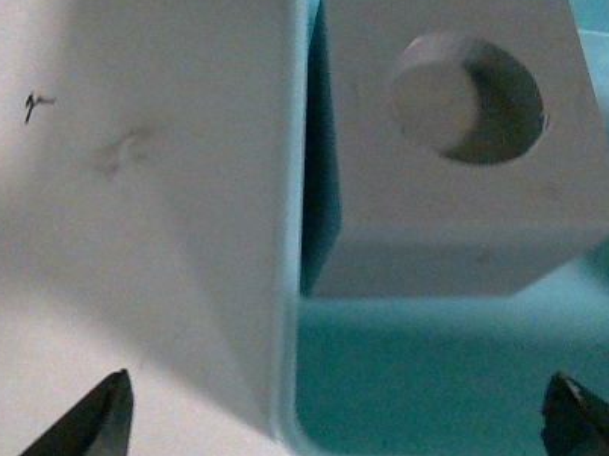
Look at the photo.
Query: Find the round-recess cube and give the pixel.
Result: (459, 167)
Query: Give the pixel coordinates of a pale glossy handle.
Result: I don't see a pale glossy handle.
Query: How far apart, point to point, are the spot at (282, 315) and the spot at (434, 331)?
Result: My estimate is 4.8 inches.
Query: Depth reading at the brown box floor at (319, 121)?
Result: I can't see the brown box floor here.
